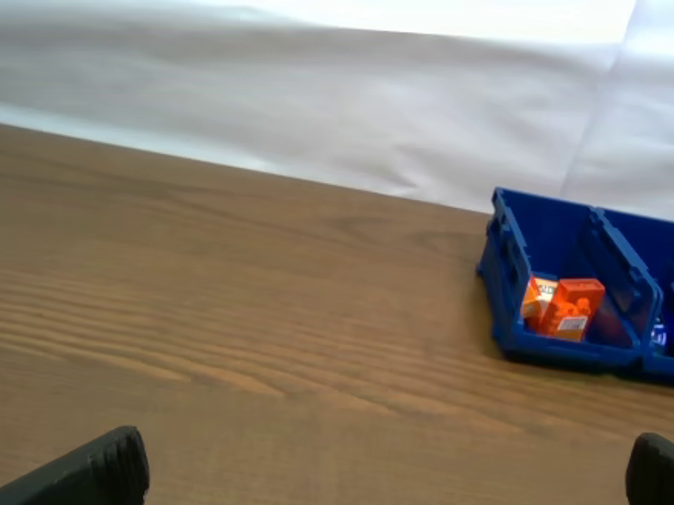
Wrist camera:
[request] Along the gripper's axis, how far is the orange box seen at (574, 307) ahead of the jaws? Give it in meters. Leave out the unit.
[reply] 0.269
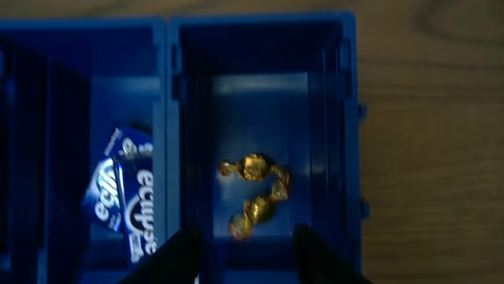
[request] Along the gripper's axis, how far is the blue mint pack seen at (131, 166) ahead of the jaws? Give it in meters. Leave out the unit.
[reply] 0.071
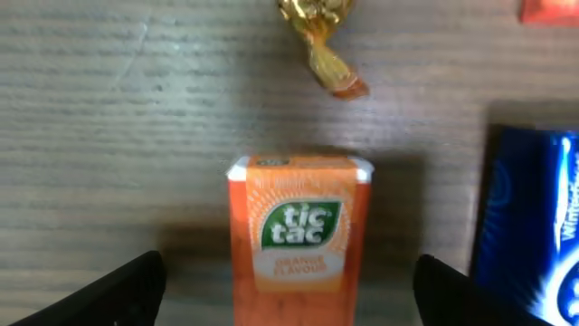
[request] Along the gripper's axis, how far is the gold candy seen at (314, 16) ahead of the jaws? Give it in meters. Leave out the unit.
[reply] 0.010
